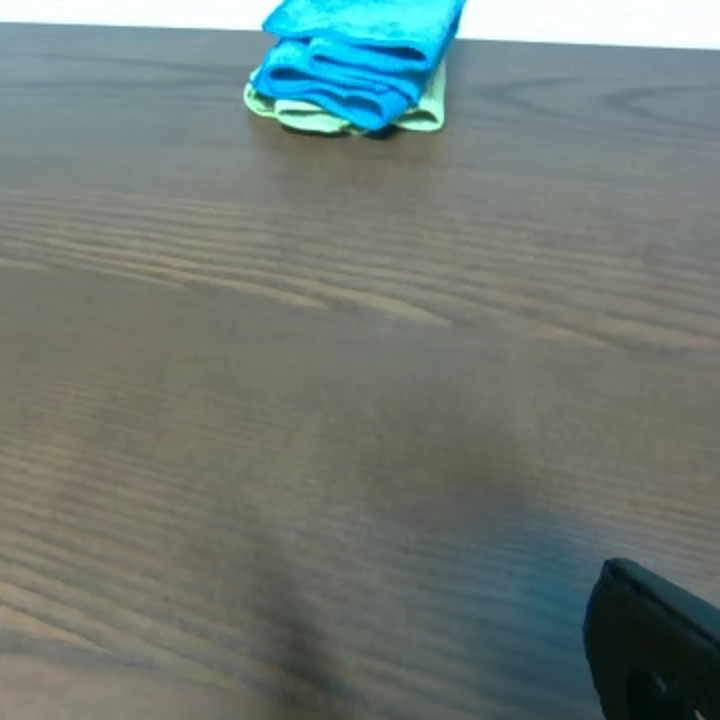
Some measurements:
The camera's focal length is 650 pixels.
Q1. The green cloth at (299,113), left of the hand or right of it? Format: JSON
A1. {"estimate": "right"}

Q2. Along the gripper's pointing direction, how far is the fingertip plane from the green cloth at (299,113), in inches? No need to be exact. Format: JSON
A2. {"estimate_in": 16}

